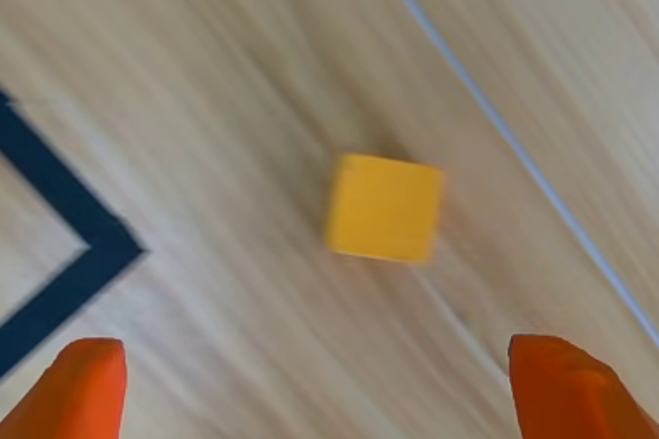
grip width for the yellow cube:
0.042 meters
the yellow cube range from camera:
0.261 meters
